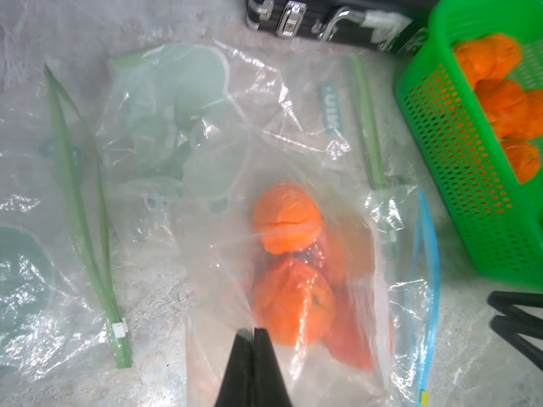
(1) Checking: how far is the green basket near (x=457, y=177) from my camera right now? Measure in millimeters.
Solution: about 311 millimetres
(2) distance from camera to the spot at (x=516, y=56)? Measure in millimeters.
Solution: about 346 millimetres
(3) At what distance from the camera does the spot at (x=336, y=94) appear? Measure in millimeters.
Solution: about 327 millimetres
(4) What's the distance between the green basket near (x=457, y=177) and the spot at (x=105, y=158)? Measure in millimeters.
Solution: about 417 millimetres
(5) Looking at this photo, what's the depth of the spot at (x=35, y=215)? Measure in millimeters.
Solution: about 195 millimetres
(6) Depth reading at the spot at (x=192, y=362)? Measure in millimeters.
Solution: about 219 millimetres
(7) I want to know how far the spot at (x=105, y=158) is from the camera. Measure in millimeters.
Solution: about 223 millimetres
